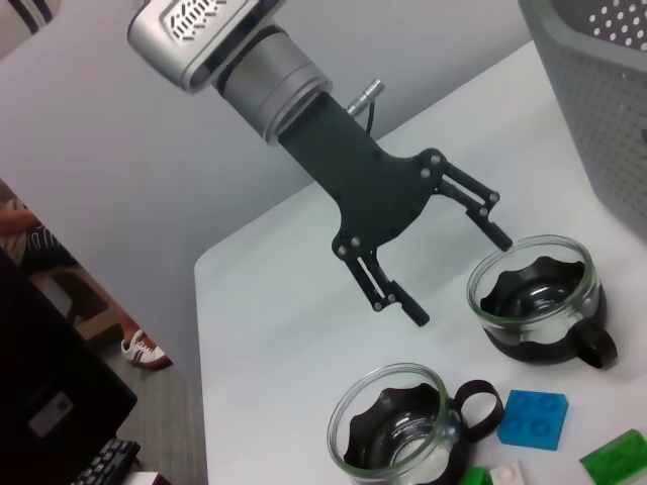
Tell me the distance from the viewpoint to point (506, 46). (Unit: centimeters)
It's roughly 80.3cm from the lens.
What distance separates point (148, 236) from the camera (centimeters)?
I'd estimate 83.8cm.
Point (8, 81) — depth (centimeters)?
About 71.1cm.
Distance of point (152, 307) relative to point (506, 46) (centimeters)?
~60.6cm
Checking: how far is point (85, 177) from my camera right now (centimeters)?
Maybe 78.2cm.
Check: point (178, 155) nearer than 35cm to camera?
Nope
